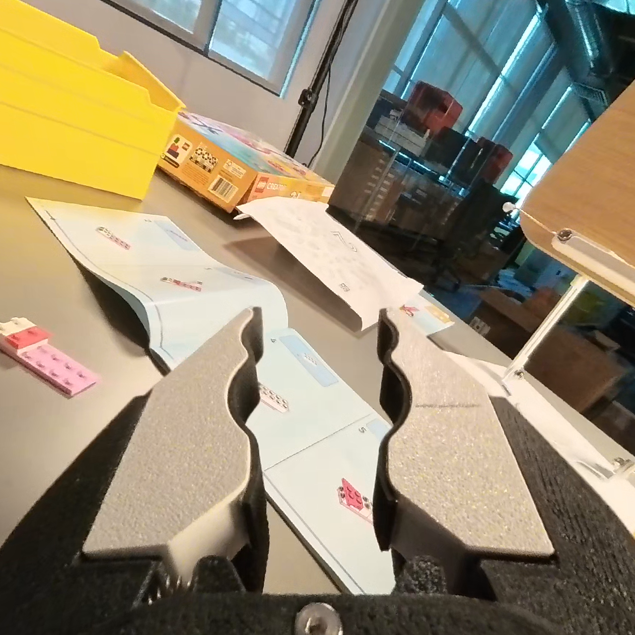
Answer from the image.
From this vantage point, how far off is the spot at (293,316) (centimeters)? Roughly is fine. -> 37 cm
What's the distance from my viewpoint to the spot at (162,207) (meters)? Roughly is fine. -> 0.44 m
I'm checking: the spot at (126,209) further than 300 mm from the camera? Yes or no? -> yes
